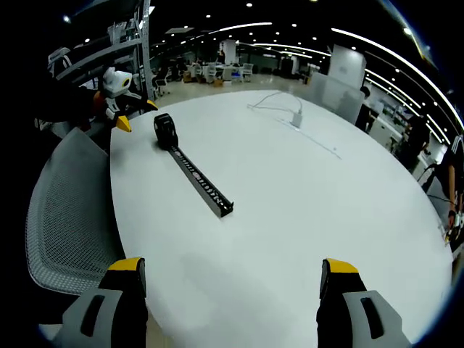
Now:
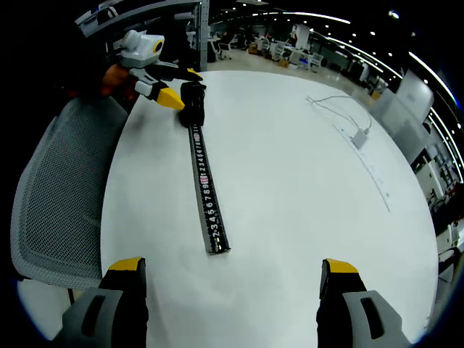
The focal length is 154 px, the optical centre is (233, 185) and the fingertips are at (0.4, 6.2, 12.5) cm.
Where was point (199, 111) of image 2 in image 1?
[173, 136]
